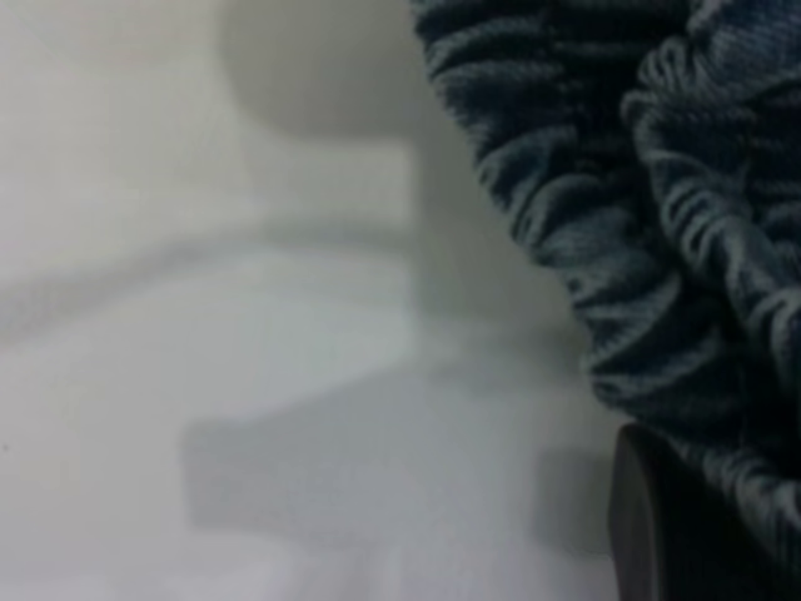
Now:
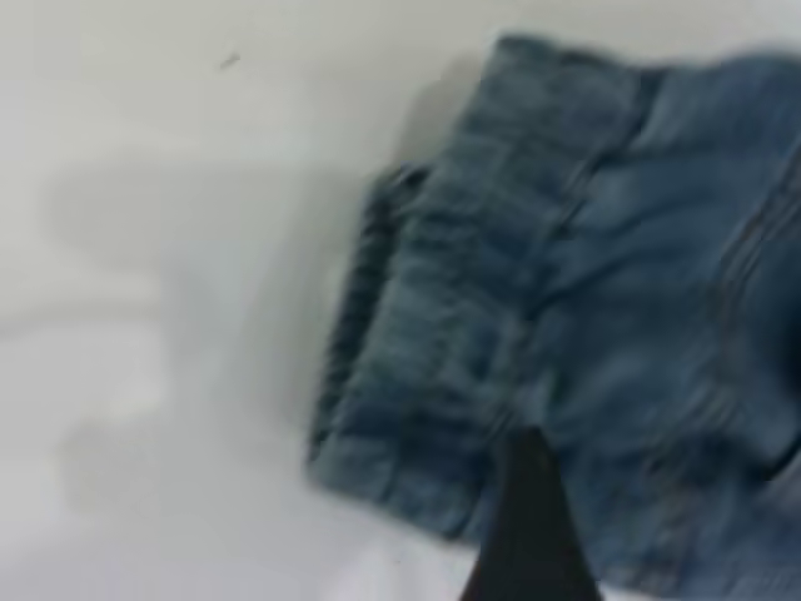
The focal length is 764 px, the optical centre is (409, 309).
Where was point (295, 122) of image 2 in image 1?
out of view
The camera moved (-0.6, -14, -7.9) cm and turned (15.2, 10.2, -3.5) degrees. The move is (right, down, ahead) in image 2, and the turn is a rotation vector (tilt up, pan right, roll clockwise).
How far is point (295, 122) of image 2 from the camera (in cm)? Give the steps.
In image 1: out of view, so can't triangulate
Estimated depth ≈ 22.1 cm
